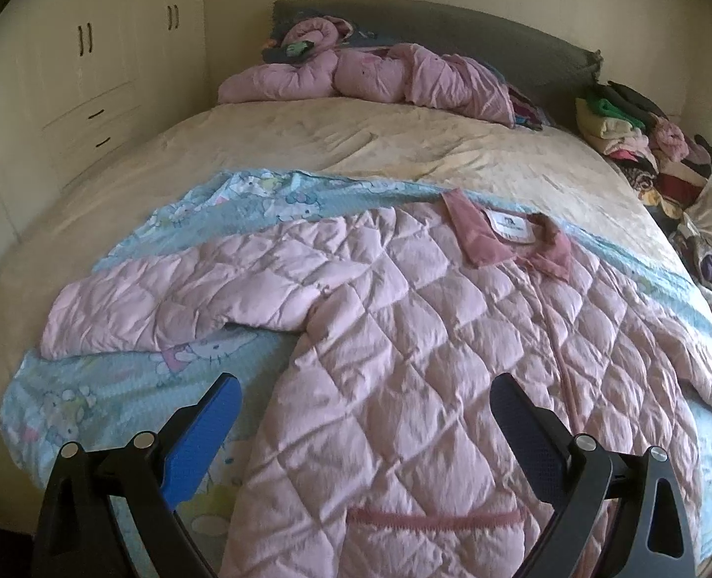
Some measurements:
For this image, determine the depth of point (544, 173).
[A] 18.5 cm [B] 153.0 cm [C] 75.6 cm [D] 37.4 cm
[C] 75.6 cm
How far back from the lens is point (134, 151)?
[A] 80.1 cm [B] 30.4 cm [C] 49.3 cm
[A] 80.1 cm
I want to know how far point (452, 96) is from the camera.
[A] 300.2 cm [B] 211.6 cm [C] 105.1 cm [D] 149.1 cm
[C] 105.1 cm
What's the depth of point (338, 182) in this frame?
[A] 56.3 cm [B] 7.2 cm [C] 14.3 cm [D] 28.4 cm
[A] 56.3 cm
